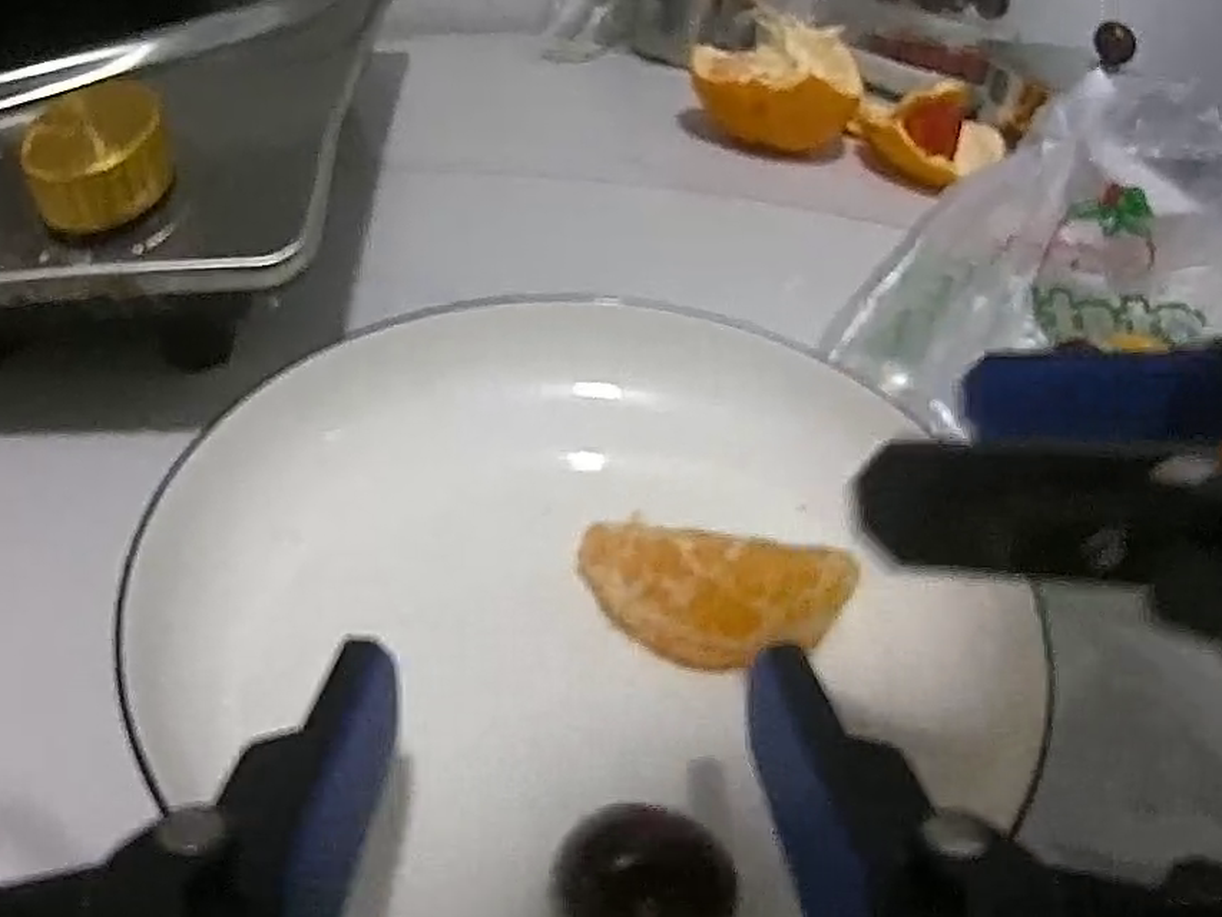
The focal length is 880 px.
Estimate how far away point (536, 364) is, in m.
0.231
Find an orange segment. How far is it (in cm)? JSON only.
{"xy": [702, 598], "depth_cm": 16.6}
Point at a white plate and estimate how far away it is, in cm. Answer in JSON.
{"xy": [416, 482], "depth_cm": 21.1}
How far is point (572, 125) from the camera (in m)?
0.453
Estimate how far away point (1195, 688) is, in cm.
18.0
